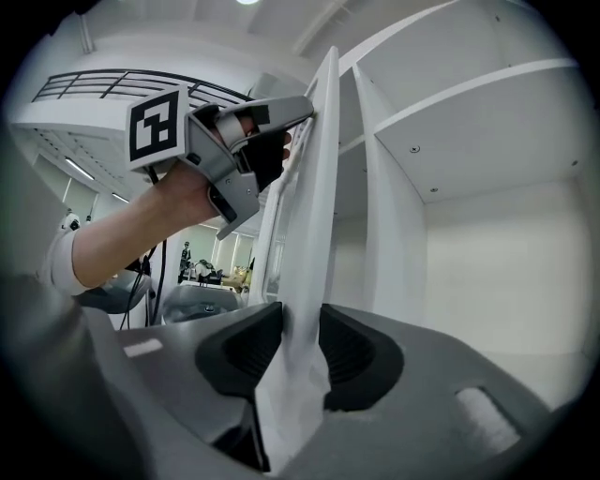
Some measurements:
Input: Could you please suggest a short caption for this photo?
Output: Gripping a white panel by shelves
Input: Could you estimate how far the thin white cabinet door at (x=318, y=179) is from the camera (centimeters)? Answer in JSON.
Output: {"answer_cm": 10.8}
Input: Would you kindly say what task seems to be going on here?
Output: Two grippers seem to be handling a thin white panel, perhaps a door, beside a white shelving unit.
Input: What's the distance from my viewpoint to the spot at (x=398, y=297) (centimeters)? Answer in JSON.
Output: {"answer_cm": 14.0}
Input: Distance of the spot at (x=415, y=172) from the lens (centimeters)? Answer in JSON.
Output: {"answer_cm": 18.1}
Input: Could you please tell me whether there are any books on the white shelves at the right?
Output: No, the visible shelves on the right look empty.
